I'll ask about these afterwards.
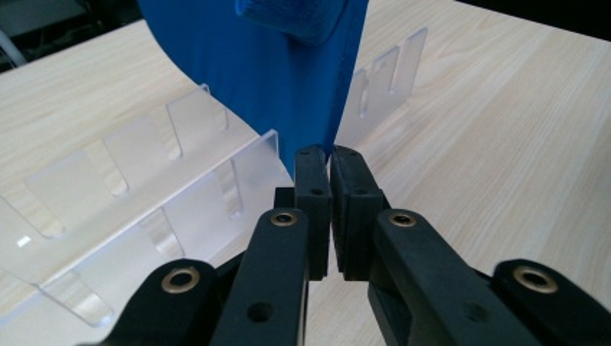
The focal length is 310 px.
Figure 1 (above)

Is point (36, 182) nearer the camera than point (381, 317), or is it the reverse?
Between point (381, 317) and point (36, 182), the nearer to the camera turns out to be point (381, 317).

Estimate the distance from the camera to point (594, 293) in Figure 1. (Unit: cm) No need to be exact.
Point (594, 293) in Figure 1 sits 17 cm from the camera.

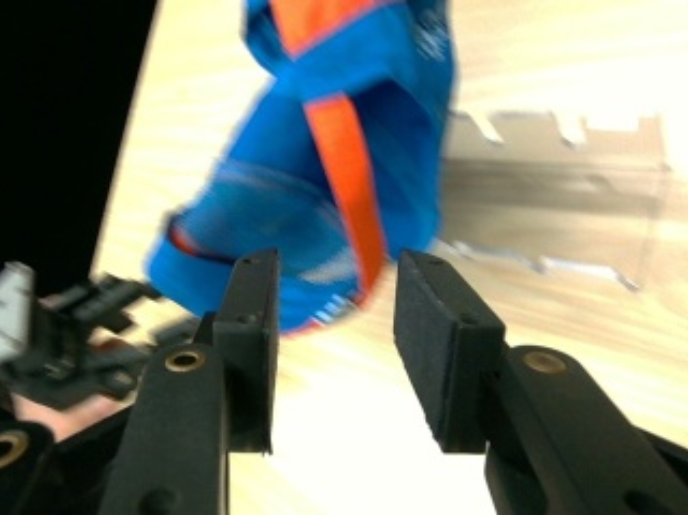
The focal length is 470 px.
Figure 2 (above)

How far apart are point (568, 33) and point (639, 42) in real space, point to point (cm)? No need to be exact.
In the real scene, point (568, 33) and point (639, 42) are separated by 4 cm, point to point.

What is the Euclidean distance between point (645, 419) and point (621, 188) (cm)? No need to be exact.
The estimated distance from point (621, 188) to point (645, 419) is 11 cm.

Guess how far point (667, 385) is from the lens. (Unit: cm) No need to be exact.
Along the camera's viewing axis, point (667, 385) is 23 cm out.

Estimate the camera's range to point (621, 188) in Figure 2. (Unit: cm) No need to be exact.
The image puts point (621, 188) in Figure 2 at a depth of 25 cm.

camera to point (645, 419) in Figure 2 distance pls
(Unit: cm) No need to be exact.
The distance from the camera to point (645, 419) in Figure 2 is 23 cm.

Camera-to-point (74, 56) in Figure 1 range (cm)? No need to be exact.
The z-distance from the camera to point (74, 56) in Figure 1 is 36 cm.

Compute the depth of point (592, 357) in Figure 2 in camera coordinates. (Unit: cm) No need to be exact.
Measured from the camera, point (592, 357) in Figure 2 is 24 cm away.

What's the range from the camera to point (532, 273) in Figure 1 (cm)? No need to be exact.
Point (532, 273) in Figure 1 lies at roughly 6 cm from the camera.

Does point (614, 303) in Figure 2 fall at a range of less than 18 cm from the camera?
Nope

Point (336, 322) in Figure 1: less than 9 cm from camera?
Nope

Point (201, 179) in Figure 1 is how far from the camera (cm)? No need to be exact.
The depth at point (201, 179) in Figure 1 is 14 cm.

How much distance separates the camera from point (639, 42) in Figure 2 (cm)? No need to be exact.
The depth at point (639, 42) in Figure 2 is 25 cm.

